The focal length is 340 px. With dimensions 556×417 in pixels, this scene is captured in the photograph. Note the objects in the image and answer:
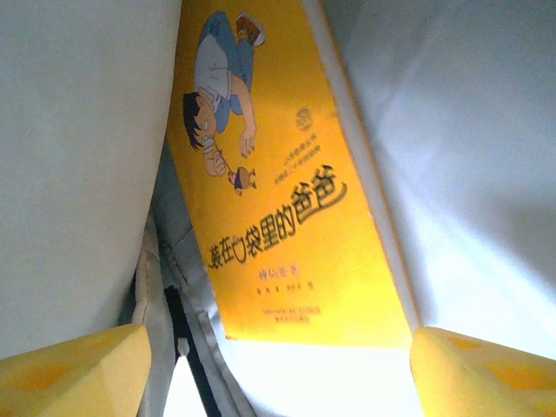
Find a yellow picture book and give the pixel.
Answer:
(278, 200)

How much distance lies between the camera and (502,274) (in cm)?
10.9

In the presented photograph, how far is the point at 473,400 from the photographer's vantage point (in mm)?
65

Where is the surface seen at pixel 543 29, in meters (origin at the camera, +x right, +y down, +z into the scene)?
(0.072, -0.049, 0.093)

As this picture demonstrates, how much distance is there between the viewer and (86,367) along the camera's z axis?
0.067 m

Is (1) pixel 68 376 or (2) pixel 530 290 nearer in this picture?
(1) pixel 68 376

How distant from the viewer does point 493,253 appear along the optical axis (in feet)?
0.363

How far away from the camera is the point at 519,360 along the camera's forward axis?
7.1cm

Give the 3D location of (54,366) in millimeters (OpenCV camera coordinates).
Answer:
(-46, 32, 70)

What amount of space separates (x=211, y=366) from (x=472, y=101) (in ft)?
0.753

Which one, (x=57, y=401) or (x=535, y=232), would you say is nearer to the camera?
(x=57, y=401)

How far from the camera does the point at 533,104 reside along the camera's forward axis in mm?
97

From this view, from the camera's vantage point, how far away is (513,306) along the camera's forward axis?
10.9cm

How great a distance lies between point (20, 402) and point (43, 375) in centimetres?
1.3

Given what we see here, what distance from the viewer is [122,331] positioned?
8.5 cm

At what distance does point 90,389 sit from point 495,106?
0.421 feet

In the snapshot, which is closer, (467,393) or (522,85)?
(467,393)

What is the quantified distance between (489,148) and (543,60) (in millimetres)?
26
